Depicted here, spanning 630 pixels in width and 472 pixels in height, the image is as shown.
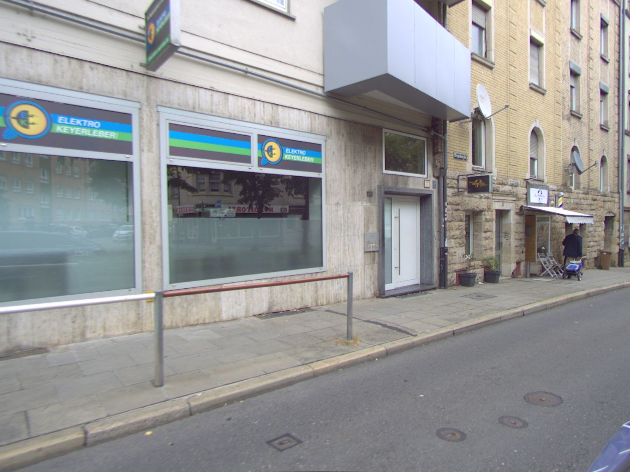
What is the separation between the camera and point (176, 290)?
5.95 metres

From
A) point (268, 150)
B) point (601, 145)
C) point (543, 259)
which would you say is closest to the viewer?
point (268, 150)

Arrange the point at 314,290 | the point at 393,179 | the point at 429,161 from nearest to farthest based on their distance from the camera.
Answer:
the point at 314,290, the point at 393,179, the point at 429,161

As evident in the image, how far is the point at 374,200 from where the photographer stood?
28.8 feet

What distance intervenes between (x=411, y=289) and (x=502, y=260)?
581cm

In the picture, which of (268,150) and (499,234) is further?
(499,234)

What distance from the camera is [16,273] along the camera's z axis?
476cm

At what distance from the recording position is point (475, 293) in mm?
9453

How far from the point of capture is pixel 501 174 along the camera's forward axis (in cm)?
1256

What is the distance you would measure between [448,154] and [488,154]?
3077 mm

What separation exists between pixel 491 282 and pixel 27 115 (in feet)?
37.3

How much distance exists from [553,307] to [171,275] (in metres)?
7.96

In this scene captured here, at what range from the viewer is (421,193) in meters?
10.2

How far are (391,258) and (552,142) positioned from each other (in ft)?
33.5

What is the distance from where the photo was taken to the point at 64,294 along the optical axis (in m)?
5.05

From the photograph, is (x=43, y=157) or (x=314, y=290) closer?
(x=43, y=157)

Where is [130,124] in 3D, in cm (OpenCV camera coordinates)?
(-259, -151, 552)

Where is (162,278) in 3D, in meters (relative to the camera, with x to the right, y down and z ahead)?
(-2.24, 0.60, 5.79)

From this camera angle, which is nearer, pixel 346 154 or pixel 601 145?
pixel 346 154

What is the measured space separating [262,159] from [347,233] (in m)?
2.46

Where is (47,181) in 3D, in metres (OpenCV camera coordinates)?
(-3.61, -0.71, 5.32)

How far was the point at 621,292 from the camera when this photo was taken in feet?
36.8

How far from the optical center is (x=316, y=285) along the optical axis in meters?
7.73
